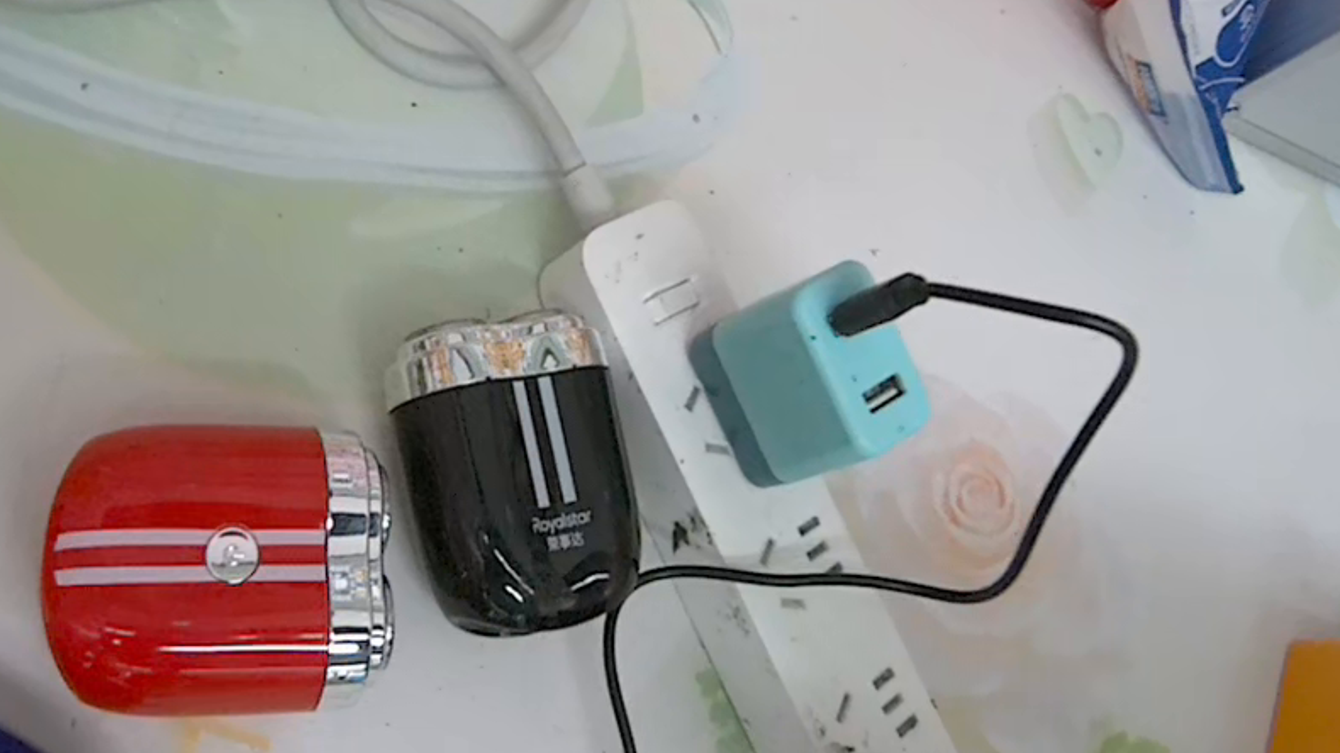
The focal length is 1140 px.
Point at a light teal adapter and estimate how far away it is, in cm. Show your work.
Position in the image: (808, 367)
Opposite edges: (721, 423), (899, 339)
Span in pixels = √((899 − 721)² + (423 − 339)²) = 197 px
True span ≈ 4.8 cm
Depth = focal length × true span ÷ span in pixels = 1140 × 4.8 ÷ 197 = 27.8 cm
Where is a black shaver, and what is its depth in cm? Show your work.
Position in the image: (511, 497)
Opposite edges: (480, 322), (553, 630)
Span in pixels = √((553 − 480)² + (630 − 322)²) = 317 px
True span ≈ 6.9 cm
Depth = focal length × true span ÷ span in pixels = 1140 × 6.9 ÷ 317 = 24.8 cm
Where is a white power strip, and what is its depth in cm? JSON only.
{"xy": [791, 641], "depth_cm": 28.7}
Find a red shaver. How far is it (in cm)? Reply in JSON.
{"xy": [217, 570], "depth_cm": 22.8}
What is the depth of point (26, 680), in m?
0.24
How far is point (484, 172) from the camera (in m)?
0.32
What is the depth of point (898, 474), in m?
0.35
